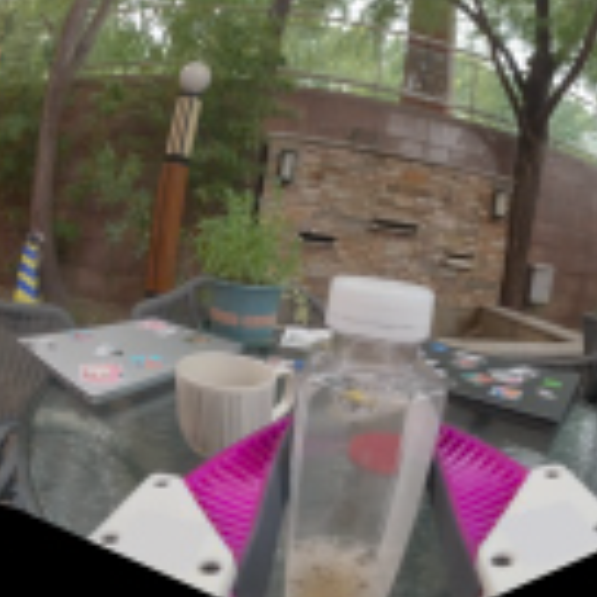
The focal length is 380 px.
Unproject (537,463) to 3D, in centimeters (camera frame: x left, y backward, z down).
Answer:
(-24.1, -31.7, 18.1)

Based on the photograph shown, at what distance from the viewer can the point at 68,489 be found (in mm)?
235

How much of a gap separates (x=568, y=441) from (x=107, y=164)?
2726mm

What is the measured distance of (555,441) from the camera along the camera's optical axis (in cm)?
36.1

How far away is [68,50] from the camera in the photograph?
87.67 inches

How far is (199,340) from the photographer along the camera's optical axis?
2.084ft

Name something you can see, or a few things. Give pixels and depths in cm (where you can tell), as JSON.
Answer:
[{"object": "white cup", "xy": [230, 397], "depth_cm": 30.2}, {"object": "clear plastic water bottle", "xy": [362, 449]}, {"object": "glass patio table", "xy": [94, 449]}, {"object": "potted plant", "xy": [252, 265], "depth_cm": 68.2}]

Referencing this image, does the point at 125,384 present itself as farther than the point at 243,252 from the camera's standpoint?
No

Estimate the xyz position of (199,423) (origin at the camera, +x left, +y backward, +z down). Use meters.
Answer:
(0.088, -0.313, 0.108)

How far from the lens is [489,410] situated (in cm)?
45.6

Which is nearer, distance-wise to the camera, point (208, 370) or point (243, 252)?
point (208, 370)

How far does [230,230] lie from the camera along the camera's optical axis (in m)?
0.681

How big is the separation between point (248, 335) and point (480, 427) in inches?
17.02

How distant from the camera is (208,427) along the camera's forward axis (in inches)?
12.24

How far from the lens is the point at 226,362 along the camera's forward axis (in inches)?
14.76

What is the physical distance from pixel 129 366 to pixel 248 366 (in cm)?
19.9

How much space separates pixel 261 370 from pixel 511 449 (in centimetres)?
28.7
